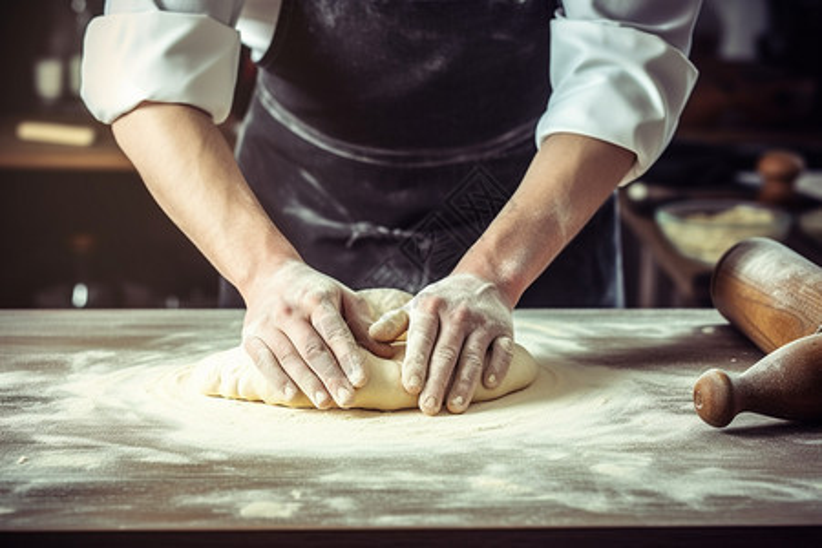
Query: The raw dough closer than 0.9 meters to the lens? Format: JSON
Result: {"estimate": false}
Query: How far from the camera would you say the shirt cuff seen at (616,88) is, in metres? Format: JSON
Result: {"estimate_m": 1.74}
Query: What is the direct line distance between the raw dough seen at (371,395) and the rolled-up sleeve seen at (159,63), in metres? Format: JSON
Result: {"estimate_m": 0.46}
Query: Of pixel (488,448) and the rolled-up sleeve seen at (159,63), which has the smaller depth? Format: JSON
Result: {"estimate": "pixel (488,448)"}
